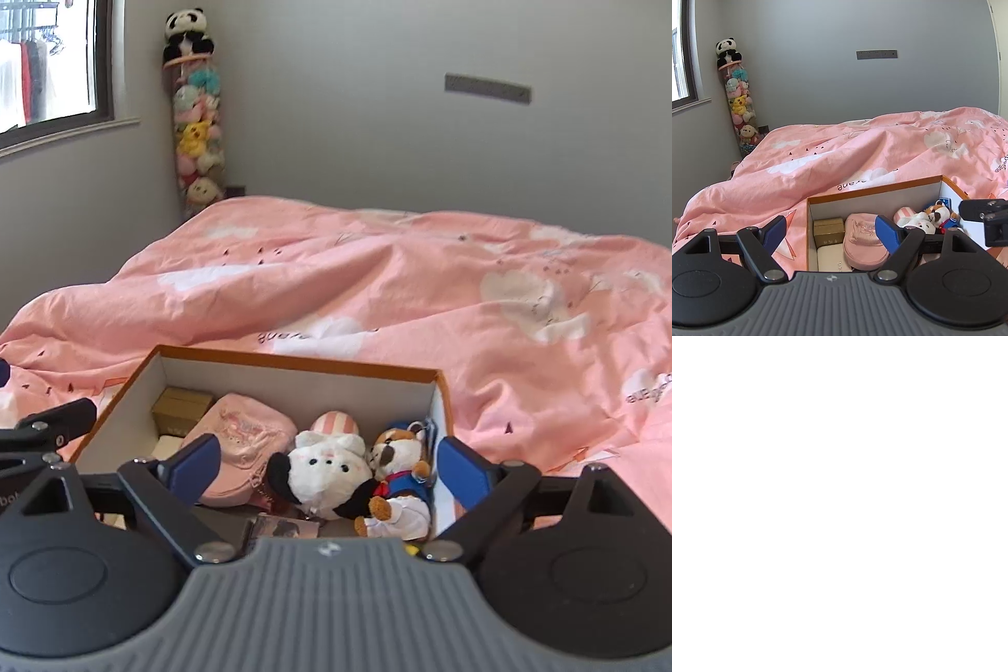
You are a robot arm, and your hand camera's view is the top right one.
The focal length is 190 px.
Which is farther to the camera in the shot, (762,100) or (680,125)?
(762,100)

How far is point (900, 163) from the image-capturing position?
53.8 cm

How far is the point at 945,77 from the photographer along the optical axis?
1.74 meters

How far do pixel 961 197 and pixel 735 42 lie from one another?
2.24 m

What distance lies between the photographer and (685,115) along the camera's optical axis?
1122mm

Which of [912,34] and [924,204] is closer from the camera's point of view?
[924,204]

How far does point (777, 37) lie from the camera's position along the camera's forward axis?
158.9cm

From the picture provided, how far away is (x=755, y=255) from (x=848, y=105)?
198.5 centimetres

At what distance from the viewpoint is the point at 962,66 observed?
1653 mm

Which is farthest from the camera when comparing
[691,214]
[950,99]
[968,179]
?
[950,99]

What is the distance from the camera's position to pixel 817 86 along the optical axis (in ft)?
6.04

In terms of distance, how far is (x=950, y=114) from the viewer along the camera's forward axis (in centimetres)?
105.6

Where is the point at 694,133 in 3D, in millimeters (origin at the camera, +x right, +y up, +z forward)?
(-1190, 299, 1239)

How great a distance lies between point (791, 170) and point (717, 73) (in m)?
1.79

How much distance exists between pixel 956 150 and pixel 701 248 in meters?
0.74

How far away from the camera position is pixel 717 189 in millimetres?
457

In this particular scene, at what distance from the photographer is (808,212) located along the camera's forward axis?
337 mm

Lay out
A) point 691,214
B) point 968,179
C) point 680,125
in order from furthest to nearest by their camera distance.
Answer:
point 680,125 → point 968,179 → point 691,214

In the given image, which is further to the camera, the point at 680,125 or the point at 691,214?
the point at 680,125

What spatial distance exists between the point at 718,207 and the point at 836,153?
36.2 centimetres

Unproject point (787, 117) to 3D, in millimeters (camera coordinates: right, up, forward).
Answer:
(-569, 557, 1986)

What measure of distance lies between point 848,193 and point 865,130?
23.08 inches

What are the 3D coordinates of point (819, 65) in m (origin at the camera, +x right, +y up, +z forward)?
(-0.198, 1.040, 1.749)
